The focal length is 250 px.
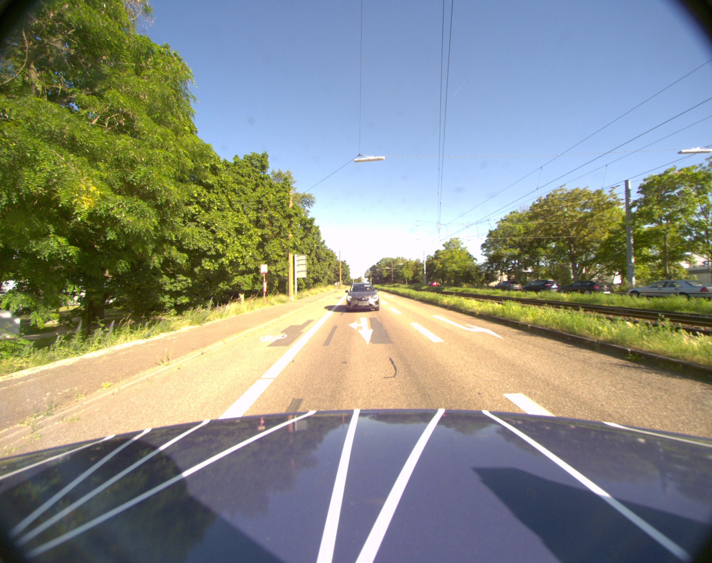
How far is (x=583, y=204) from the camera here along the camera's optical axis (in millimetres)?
26846

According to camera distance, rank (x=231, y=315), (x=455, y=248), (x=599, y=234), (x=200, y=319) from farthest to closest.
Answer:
(x=455, y=248) > (x=599, y=234) > (x=231, y=315) > (x=200, y=319)

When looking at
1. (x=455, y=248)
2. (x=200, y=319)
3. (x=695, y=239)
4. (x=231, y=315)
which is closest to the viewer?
(x=200, y=319)

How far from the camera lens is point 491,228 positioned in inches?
1914

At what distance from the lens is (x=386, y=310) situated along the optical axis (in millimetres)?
14489

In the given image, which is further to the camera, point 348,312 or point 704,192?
point 704,192

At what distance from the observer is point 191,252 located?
29.7 ft

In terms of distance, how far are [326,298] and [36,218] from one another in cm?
2415

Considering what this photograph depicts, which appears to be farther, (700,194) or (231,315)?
(700,194)

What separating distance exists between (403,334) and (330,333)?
2502mm

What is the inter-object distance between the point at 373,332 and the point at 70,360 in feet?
24.9

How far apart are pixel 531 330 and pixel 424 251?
72.1 metres

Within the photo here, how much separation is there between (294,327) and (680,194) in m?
31.1

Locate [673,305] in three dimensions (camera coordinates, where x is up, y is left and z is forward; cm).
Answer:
(-88, -1315, 1040)

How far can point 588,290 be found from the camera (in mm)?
22179

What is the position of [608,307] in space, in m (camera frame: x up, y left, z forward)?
(-1.18, -12.82, 12.78)

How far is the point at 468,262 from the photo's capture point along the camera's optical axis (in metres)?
66.4

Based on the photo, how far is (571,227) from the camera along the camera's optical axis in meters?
33.3

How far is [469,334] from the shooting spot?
7.62 meters

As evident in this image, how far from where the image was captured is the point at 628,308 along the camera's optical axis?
12.0 m

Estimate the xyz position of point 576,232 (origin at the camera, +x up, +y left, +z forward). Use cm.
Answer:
(630, -2679, 3051)

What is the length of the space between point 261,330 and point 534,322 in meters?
9.26

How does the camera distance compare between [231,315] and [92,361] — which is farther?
[231,315]
